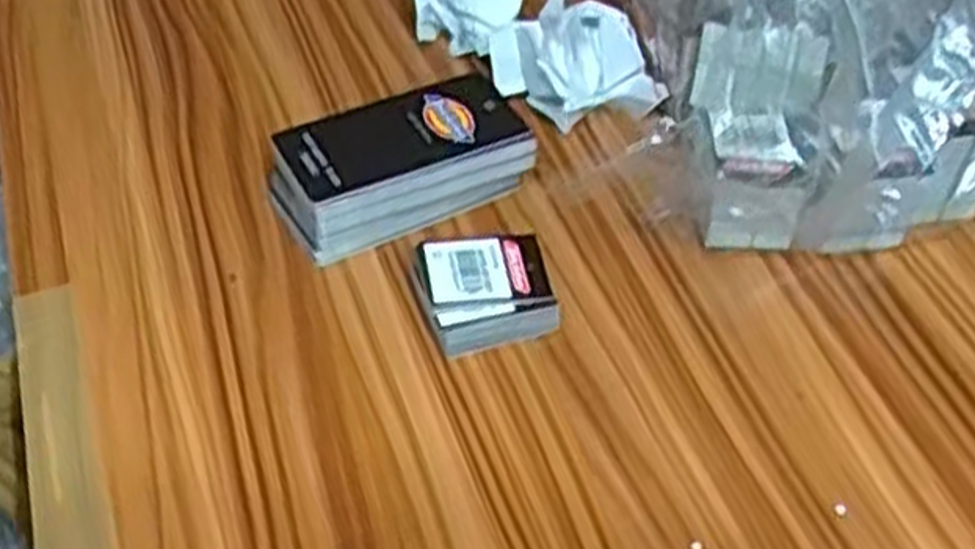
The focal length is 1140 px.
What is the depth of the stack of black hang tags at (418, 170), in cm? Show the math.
Edge pixels: (277, 209), (520, 116)
Actual size ≈ 11.9 cm
Size in the image = √((520 - 277)² + (209 - 116)²) = 260 px
Depth = focal length × actual size / size in the image = 1140 × 11.9 / 260 = 52.2 cm
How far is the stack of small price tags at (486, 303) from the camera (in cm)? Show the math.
Edge pixels: (420, 307), (548, 275)
Actual size ≈ 5.6 cm
Size in the image = √((548 - 420)² + (307 - 275)²) = 132 px
Depth = focal length × actual size / size in the image = 1140 × 5.6 / 132 = 48.4 cm
